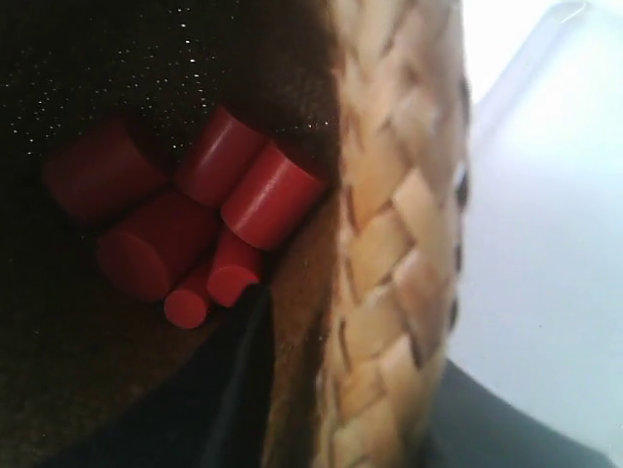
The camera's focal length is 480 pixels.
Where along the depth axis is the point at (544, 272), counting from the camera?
303 mm, roughly.
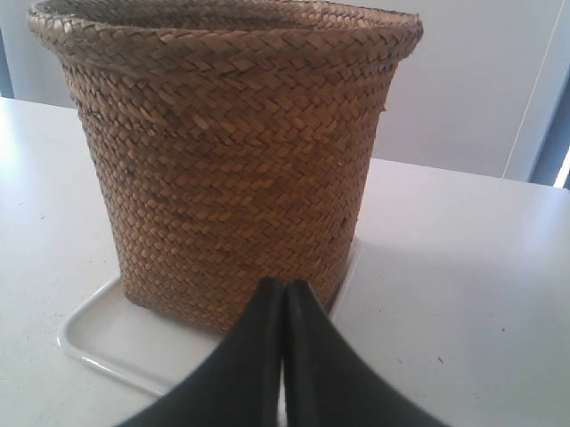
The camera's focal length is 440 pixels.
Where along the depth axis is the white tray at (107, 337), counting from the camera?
351 mm, roughly.
